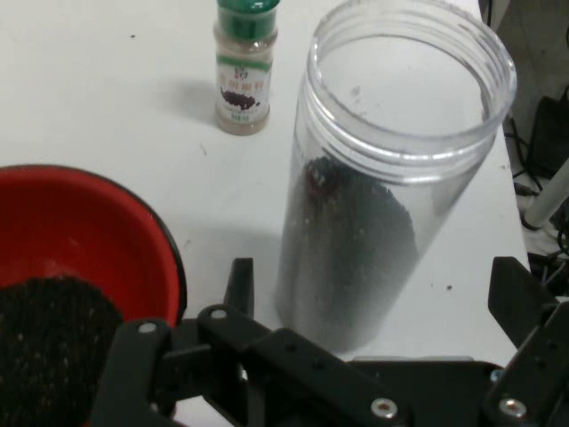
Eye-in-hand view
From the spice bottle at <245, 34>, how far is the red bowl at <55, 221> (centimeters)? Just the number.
14.4
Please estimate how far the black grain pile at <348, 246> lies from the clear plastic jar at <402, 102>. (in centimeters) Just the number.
5.8
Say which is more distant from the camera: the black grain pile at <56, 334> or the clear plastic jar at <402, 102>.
black grain pile
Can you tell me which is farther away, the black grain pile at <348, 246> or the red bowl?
red bowl
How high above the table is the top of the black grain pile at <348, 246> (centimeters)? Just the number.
15.3
